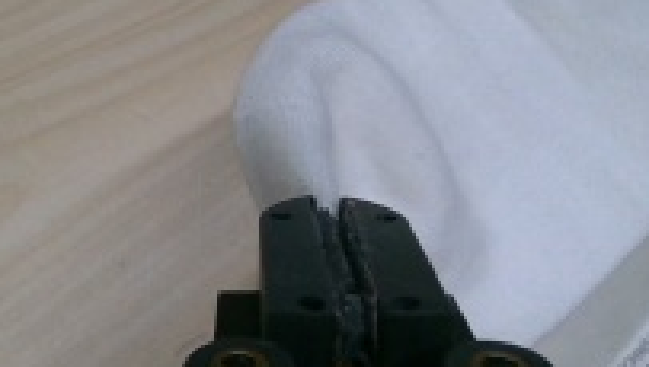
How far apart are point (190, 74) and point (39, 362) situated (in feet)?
0.311

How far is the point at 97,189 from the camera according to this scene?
176 millimetres

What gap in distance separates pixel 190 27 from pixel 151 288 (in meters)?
0.091

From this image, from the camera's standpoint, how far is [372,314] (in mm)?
78

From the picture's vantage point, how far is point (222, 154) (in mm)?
191

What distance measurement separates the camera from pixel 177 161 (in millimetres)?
186

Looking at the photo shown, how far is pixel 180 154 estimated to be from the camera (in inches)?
7.39

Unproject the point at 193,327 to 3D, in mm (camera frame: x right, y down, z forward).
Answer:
(-31, 34, 161)

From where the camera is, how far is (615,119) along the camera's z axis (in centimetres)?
16.0

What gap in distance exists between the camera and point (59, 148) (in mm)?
180

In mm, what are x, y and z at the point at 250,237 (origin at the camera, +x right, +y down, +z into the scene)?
(-19, 14, 178)

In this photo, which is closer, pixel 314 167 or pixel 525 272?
pixel 314 167

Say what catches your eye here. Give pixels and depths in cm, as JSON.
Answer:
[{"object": "sock", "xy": [551, 94], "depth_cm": 15.9}]

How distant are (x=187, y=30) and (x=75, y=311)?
98 millimetres

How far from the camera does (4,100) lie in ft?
0.607

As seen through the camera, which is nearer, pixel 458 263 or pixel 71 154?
pixel 458 263

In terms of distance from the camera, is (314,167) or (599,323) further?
(599,323)

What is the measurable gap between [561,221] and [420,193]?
0.035 m
